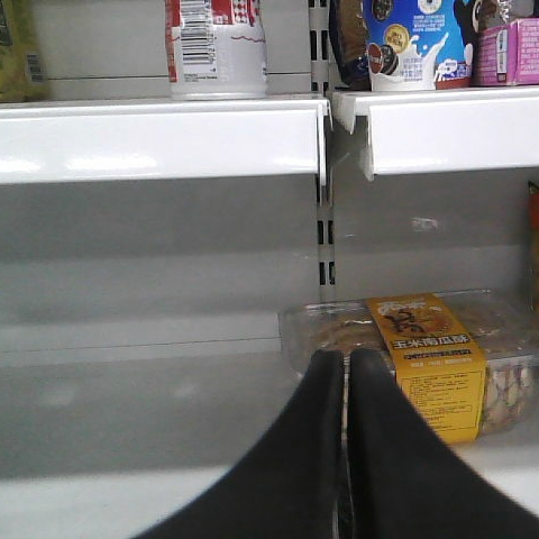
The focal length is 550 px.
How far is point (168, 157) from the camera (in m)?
0.24
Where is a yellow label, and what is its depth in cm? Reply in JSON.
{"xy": [440, 364], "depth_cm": 43.9}
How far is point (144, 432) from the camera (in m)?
0.52
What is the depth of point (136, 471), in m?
0.47
